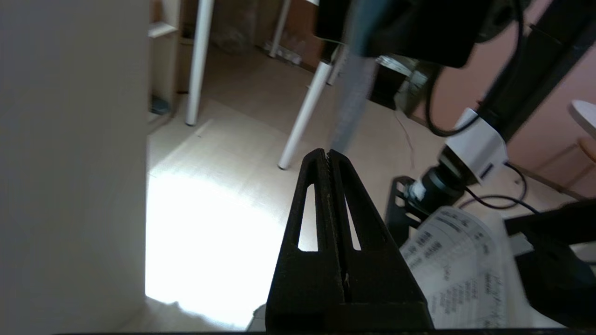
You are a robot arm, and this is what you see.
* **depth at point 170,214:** 101.3 centimeters
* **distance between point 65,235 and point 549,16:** 74.8 centimeters
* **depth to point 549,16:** 42.4 centimeters
